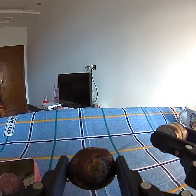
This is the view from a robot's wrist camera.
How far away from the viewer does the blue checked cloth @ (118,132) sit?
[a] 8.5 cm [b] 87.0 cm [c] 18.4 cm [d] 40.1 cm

[d] 40.1 cm

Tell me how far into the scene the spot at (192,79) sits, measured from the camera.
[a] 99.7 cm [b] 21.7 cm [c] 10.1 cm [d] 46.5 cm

[a] 99.7 cm

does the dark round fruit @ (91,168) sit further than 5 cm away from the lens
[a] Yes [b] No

[a] Yes

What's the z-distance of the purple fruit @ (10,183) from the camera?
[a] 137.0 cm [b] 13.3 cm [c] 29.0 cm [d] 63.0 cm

[b] 13.3 cm

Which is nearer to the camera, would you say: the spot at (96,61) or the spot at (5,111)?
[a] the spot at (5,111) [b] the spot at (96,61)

[b] the spot at (96,61)

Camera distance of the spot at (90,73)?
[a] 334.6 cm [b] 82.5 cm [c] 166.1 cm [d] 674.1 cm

[c] 166.1 cm

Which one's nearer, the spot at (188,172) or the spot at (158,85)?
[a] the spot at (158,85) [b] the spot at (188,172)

[b] the spot at (188,172)

